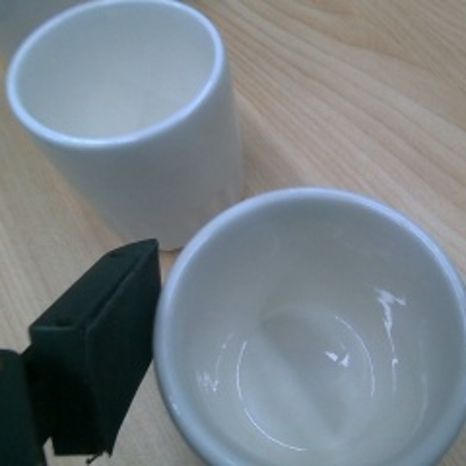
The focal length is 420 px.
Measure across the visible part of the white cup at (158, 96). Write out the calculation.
Real size ≈ 5.7 cm
Endpoints: (64, 174), (222, 44)
Apparent size = sqrt((222 - 64)^2 + (174 - 44)^2) = 205 px
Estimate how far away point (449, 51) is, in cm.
21.7
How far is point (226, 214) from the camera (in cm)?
9.4
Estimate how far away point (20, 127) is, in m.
0.20
